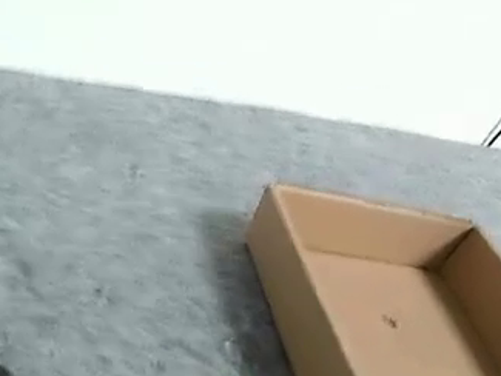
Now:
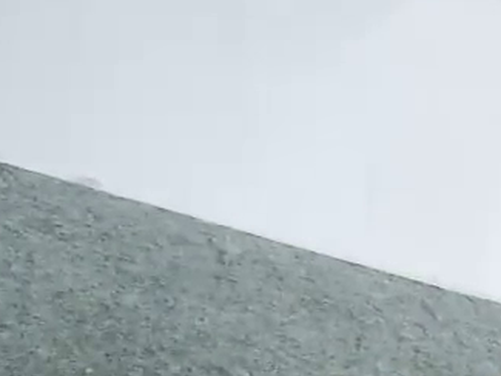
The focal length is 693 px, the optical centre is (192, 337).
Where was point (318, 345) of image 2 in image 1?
[91, 181]
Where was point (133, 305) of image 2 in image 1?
out of view
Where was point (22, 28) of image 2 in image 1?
out of view
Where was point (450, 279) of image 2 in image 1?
[226, 91]
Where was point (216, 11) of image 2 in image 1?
out of view
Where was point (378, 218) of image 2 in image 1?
[140, 35]
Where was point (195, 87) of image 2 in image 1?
out of view
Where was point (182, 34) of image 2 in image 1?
out of view
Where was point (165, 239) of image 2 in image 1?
out of view
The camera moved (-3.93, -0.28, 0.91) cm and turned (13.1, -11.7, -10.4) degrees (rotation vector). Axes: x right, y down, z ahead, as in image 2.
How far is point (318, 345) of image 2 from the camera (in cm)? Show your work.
In image 1: (91, 181)
Lens distortion: small
Corrected for the turn = (91, 181) rotated by (-13.1, 11.7, 10.4) degrees = (249, 340)
Shift in x = 249 − 318 = -69 px
Pixels from centre = 249 − 192 = 57 px
Depth = (focal length × move right − pixels from centre × move ahead) / shift = (693 × (-3.93) − 57 × 0.91) / (-69) = (-2723.49 − 51.87) / (-69) = -2775.36 / (-69) = 40.2 cm
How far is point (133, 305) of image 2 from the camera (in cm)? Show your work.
In image 1: out of view, so can't triangulate
Depth by eye ≈ 36.6 cm
